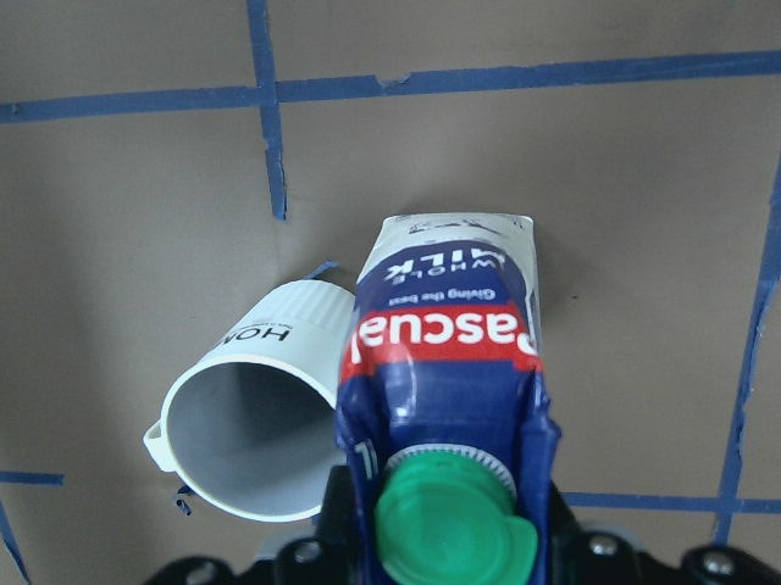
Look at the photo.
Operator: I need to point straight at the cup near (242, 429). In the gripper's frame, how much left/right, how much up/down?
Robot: Left by 88 millimeters / down by 25 millimeters.
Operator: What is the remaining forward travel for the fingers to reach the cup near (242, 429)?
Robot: Around 122 millimeters.
